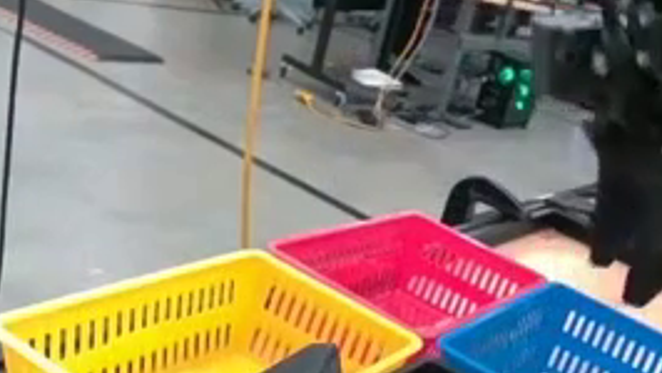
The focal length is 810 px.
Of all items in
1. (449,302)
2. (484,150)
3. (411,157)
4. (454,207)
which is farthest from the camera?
(484,150)

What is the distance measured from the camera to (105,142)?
2.864 m

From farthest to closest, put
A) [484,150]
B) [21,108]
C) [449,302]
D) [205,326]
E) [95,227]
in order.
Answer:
[484,150] > [21,108] > [95,227] > [449,302] > [205,326]

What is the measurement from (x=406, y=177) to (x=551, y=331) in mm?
2763

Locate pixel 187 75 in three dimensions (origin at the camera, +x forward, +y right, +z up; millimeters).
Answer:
(3782, -609, 485)

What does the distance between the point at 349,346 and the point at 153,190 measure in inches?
88.65

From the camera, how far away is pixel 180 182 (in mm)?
2678

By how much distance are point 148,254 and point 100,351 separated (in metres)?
1.849

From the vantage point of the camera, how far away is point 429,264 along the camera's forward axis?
21.34 inches

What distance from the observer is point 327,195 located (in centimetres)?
285.2

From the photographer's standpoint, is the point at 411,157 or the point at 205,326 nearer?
the point at 205,326

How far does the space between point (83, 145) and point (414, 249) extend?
2400 millimetres

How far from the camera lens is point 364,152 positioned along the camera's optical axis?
340.3 centimetres

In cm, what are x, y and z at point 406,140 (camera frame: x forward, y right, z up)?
(378.3, 36.5, 21.2)

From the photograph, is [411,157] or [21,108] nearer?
[21,108]

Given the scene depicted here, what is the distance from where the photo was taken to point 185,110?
3316 millimetres

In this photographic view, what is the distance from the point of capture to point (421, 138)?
3847 mm

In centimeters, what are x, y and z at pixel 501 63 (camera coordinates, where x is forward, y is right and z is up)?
(436.8, 93.9, 67.5)

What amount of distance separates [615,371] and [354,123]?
340.4cm

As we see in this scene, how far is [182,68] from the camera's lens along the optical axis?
3.889 meters

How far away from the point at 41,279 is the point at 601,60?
180.1 centimetres

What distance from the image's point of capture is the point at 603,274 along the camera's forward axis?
2.272ft

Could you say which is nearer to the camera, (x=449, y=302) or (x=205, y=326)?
(x=205, y=326)
